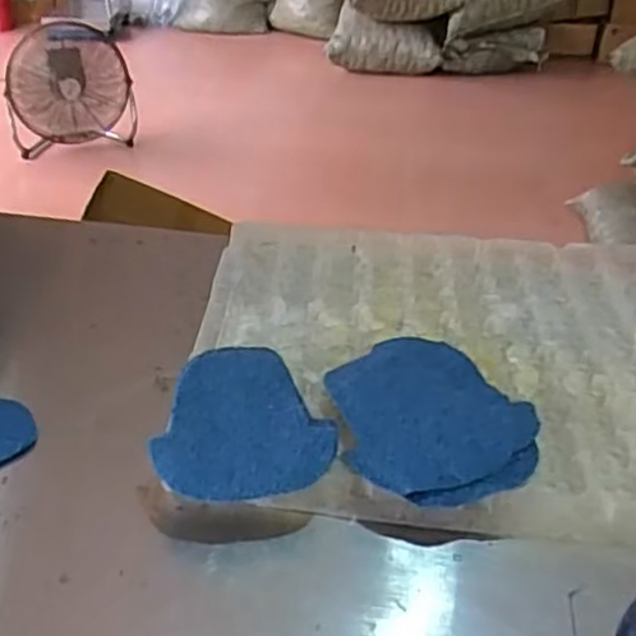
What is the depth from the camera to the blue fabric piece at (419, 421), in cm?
58.5
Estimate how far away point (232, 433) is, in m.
0.571
